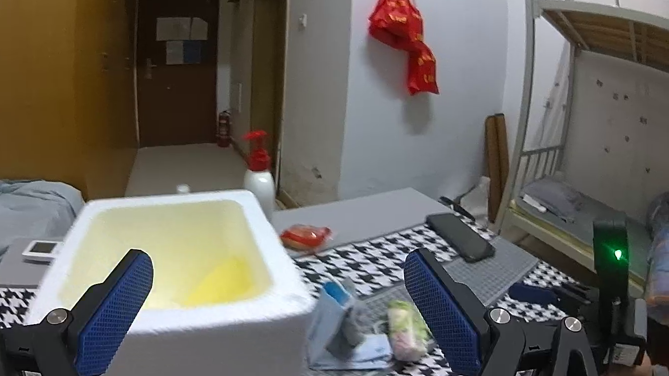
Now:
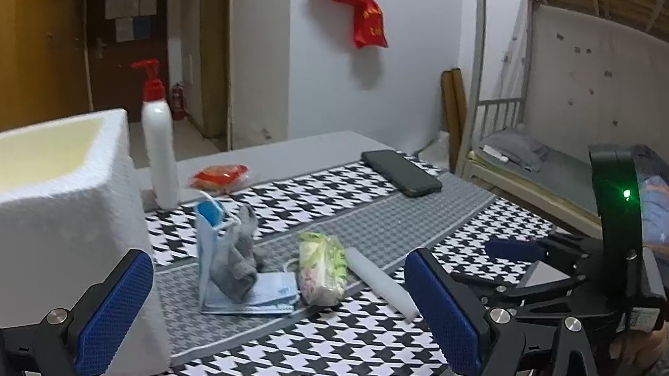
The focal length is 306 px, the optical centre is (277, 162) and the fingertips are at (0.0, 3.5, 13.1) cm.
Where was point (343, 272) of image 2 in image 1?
[425, 335]
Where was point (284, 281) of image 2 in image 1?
[379, 342]
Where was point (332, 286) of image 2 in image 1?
[419, 347]
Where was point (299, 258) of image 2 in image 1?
[388, 321]
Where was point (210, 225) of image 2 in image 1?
[338, 304]
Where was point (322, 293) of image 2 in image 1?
[412, 352]
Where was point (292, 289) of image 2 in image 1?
[387, 348]
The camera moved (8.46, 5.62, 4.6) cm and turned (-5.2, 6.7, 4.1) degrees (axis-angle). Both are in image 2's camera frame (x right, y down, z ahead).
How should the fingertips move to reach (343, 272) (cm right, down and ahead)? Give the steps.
In image 1: (425, 335)
Lens distortion: too large to triangulate
Depth ≈ 26.2 cm
Right of the camera ≈ 6.0 cm
Down from the camera ≈ 10.1 cm
From the fingertips = (right, down, depth) - fingertips = (6.0, 10.1, 26.2) - (0.0, 3.5, 13.1) = (6.0, 6.6, 13.1) cm
Between the fingers? no
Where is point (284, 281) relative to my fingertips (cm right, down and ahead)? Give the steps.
In image 1: (379, 342)
Lens distortion: too large to triangulate
Depth ≈ 26.5 cm
Right of the camera ≈ 0.6 cm
Down from the camera ≈ 10.9 cm
From the fingertips = (right, down, depth) - fingertips = (0.6, 10.9, 26.5) - (0.0, 3.5, 13.1) = (0.6, 7.4, 13.4) cm
Between the fingers? no
